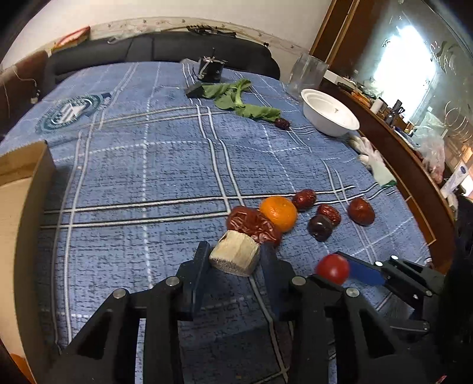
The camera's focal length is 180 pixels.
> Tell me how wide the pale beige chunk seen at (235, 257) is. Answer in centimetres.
2.9 cm
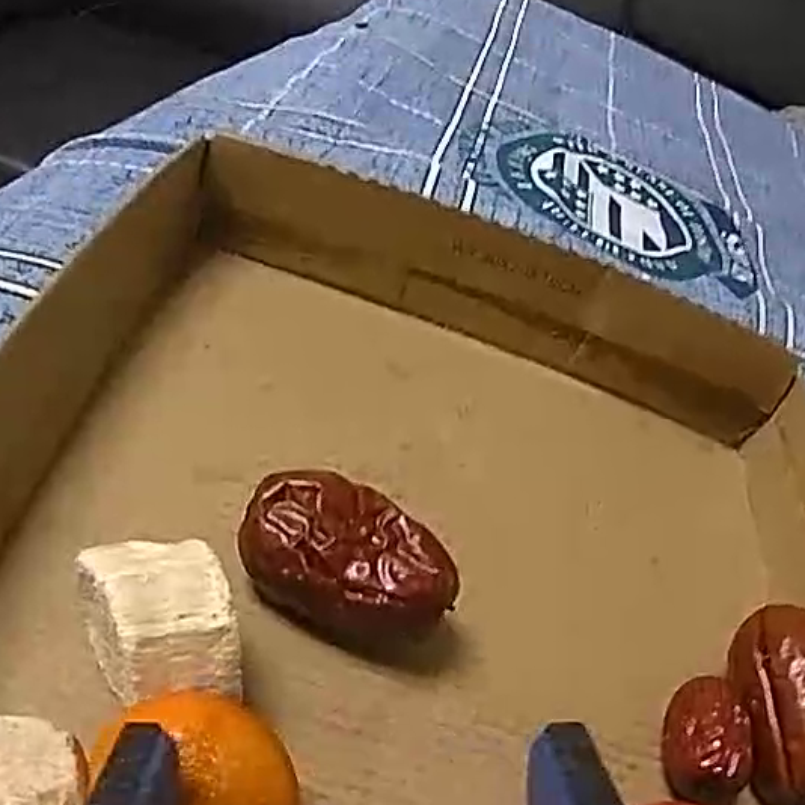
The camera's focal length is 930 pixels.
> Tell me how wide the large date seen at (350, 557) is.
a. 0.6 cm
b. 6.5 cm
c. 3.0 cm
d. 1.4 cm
c
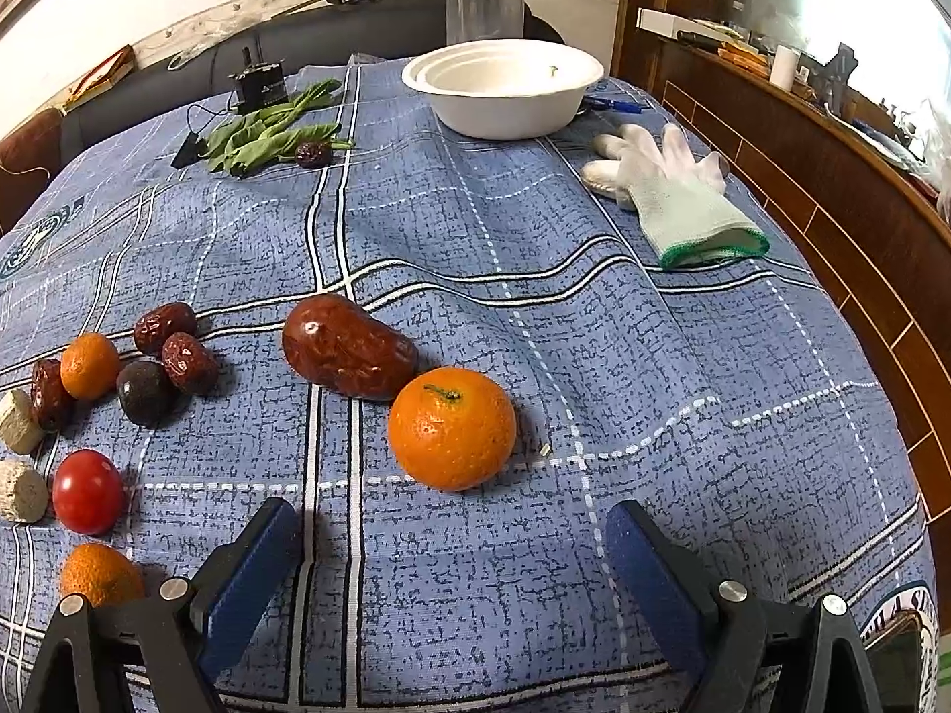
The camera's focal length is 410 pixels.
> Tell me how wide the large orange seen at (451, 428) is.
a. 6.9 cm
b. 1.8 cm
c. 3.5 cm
c
